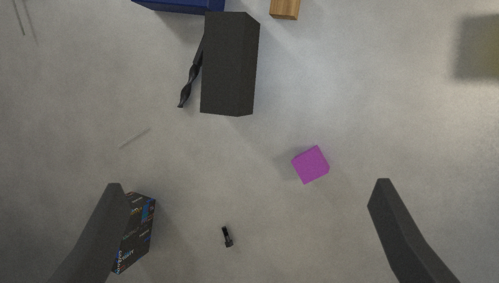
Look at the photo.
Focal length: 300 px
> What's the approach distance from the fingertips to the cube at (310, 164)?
0.125 m.
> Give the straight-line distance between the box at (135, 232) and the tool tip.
0.289 m.
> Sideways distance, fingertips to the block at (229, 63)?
0.017 m left.
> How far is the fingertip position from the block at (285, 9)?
0.223 m.
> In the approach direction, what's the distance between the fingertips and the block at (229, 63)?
0.181 m.
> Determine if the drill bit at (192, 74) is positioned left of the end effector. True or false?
True.
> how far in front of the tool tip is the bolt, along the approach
0.115 m.
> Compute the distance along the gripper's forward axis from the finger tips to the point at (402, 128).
0.142 m.
